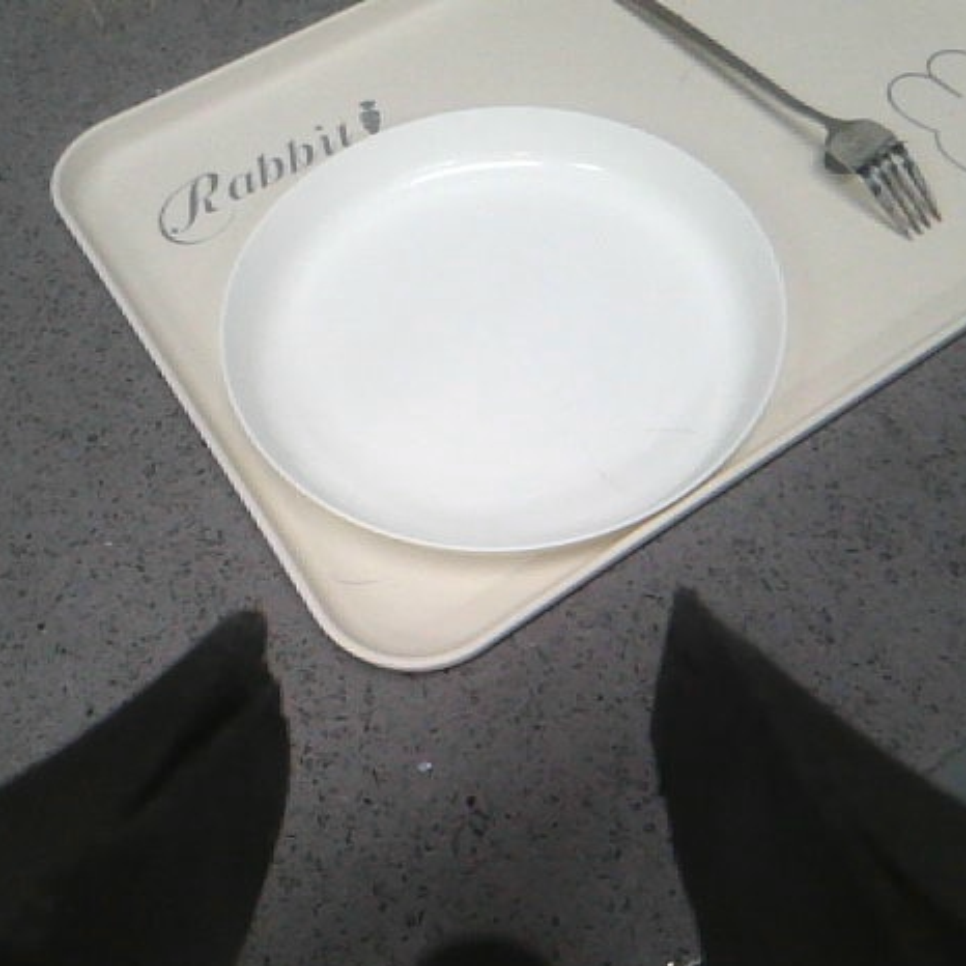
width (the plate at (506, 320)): 18 centimeters.
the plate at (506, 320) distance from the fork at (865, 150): 14 centimeters.
